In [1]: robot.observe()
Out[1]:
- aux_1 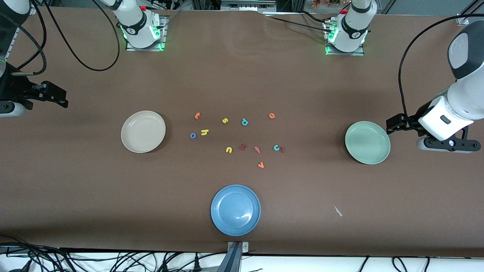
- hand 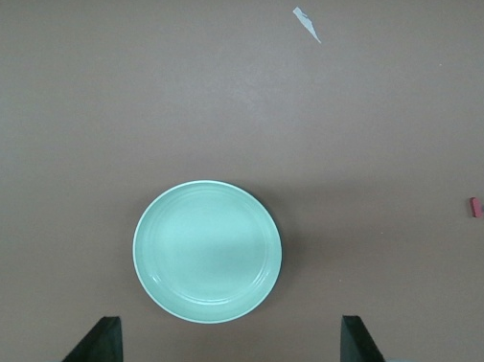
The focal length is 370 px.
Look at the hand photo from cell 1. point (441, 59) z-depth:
48 cm
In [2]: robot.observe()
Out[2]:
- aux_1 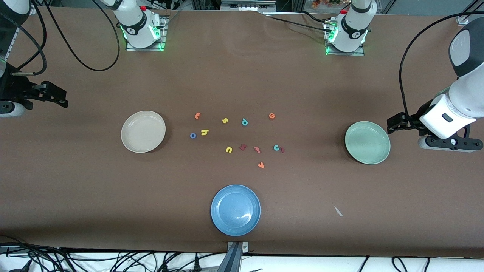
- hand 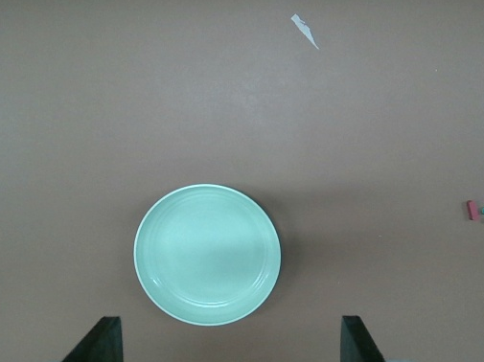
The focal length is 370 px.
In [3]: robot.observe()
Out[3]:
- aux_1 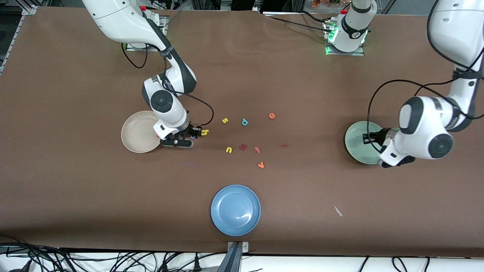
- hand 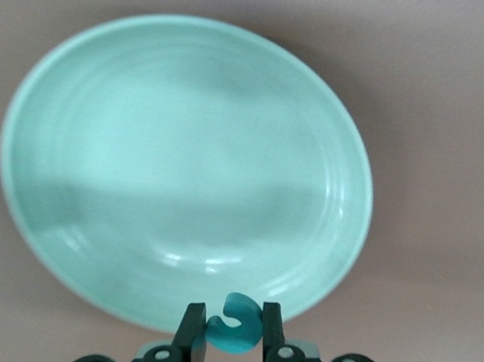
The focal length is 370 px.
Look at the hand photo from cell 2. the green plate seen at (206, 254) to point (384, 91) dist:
33 cm
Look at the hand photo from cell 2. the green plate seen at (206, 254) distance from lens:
52 cm
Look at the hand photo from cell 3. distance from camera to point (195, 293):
25 cm
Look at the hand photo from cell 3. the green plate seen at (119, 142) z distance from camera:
21 cm
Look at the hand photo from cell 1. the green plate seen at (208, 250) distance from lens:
51 cm
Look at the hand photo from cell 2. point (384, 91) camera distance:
49 cm
